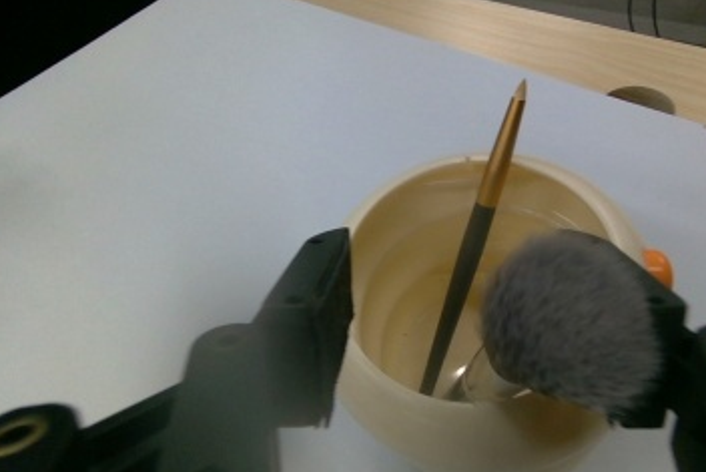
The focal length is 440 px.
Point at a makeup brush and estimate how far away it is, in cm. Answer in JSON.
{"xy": [570, 340], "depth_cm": 7.6}
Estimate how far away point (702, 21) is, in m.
1.25
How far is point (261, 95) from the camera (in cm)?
36.4
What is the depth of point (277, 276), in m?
0.26
